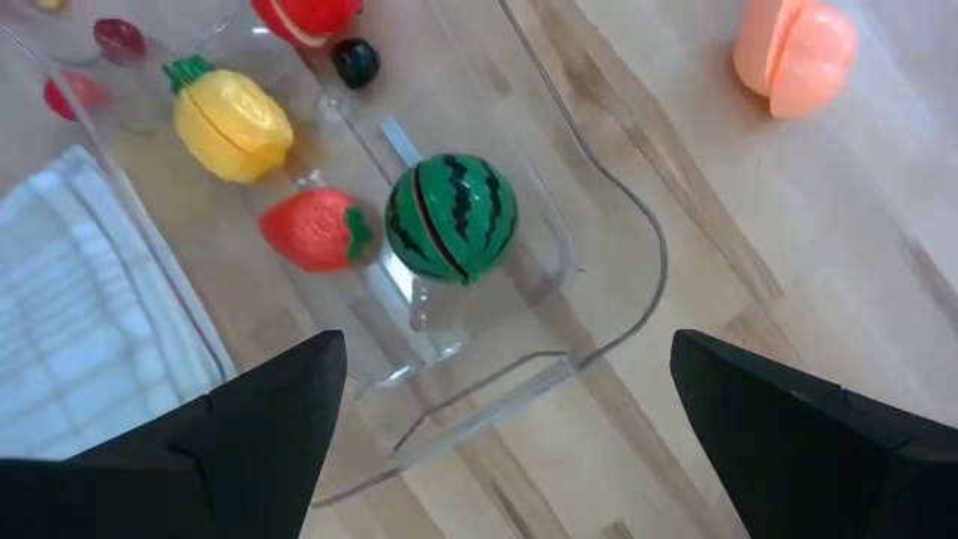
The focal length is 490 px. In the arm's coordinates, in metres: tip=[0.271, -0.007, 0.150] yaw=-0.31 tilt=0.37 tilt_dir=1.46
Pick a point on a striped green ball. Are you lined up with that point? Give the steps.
Striped green ball: at (451, 217)
Where the gripper would land: (517, 303)
Offset right in the image ≈ -0.029 m
Offset up in the image ≈ 0.040 m
Image right, in the arm's axes = (cos(yaw), sin(yaw)) = (cos(-0.31), sin(-0.31)) = (0.952, -0.305)
Image up, in the arm's axes = (-sin(yaw), cos(yaw)) = (0.305, 0.952)
Move = offset right × image right + offset up × image up = -0.029 × (0.952, -0.305) + 0.040 × (0.305, 0.952) = (-0.015, 0.047) m
New position = tip + move = (0.271, -0.007) + (-0.015, 0.047) = (0.256, 0.040) m
Distance to move = √((-0.015)² + 0.047²) = 0.049 m
Lined up (within 0.02 m)? 0.049 ≥ 0.02, so no
